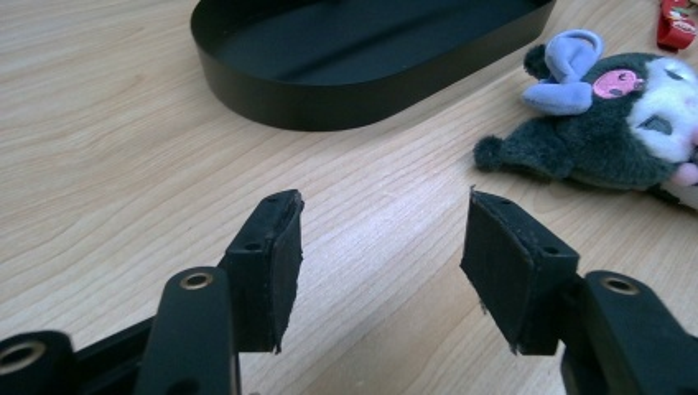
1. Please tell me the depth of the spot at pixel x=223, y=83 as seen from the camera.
7.7 inches
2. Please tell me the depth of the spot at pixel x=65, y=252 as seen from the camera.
5.9 inches
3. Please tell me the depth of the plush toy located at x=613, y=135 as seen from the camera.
6.1 inches
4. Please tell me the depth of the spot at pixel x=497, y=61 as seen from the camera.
10.1 inches
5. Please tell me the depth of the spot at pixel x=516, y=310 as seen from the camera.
3.0 inches
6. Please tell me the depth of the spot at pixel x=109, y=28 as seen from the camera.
10.3 inches
